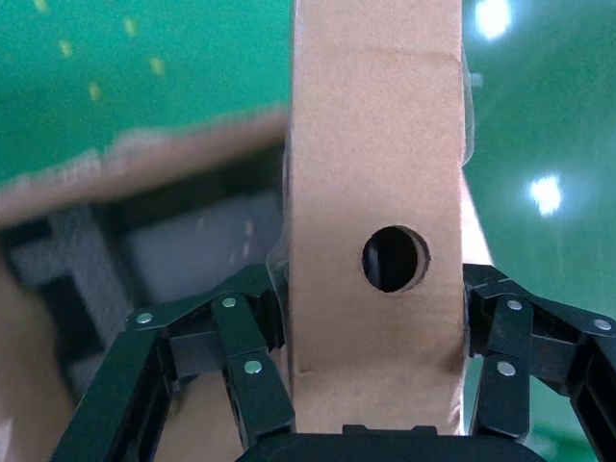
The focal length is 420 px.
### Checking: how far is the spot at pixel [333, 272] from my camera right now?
About 0.115 m.

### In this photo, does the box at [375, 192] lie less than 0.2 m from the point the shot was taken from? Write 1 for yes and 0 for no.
1

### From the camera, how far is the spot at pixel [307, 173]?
About 0.115 m.

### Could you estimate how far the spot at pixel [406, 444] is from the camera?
About 0.068 m.

